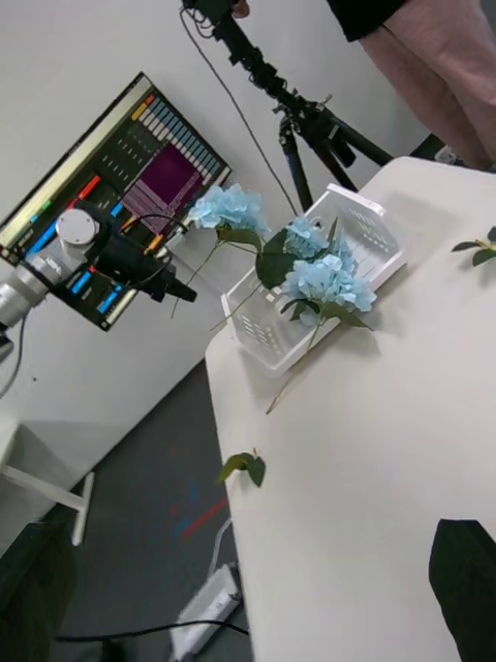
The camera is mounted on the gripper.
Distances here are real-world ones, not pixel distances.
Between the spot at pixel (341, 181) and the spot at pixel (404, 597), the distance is 1.31 metres.
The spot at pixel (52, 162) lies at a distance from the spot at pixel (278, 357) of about 1.93 metres.
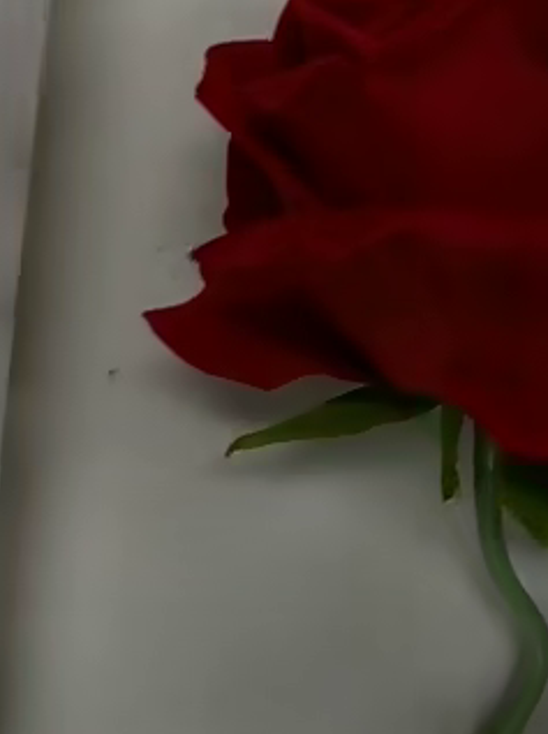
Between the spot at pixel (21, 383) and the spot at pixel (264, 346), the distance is 0.05 metres.
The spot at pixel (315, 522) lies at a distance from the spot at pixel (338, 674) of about 0.03 metres.
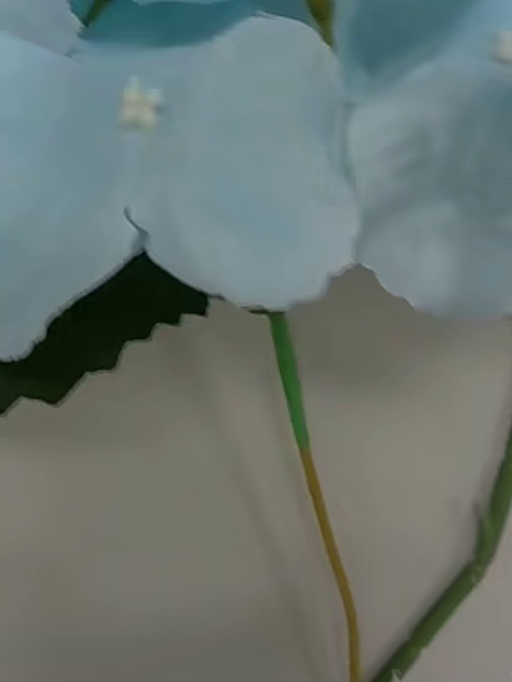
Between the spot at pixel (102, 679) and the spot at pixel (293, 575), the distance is 0.06 metres.
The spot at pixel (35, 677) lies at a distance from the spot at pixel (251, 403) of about 0.10 metres.
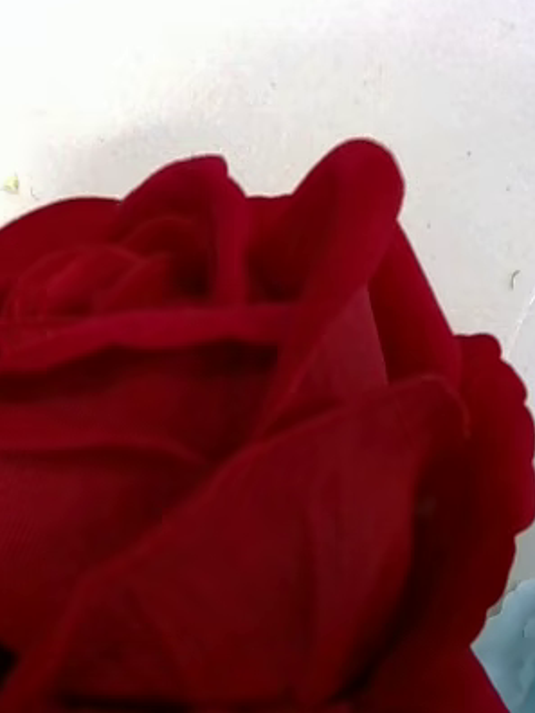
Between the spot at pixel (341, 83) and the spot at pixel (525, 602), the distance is 0.09 metres.
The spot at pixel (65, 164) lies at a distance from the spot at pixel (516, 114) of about 0.07 metres.
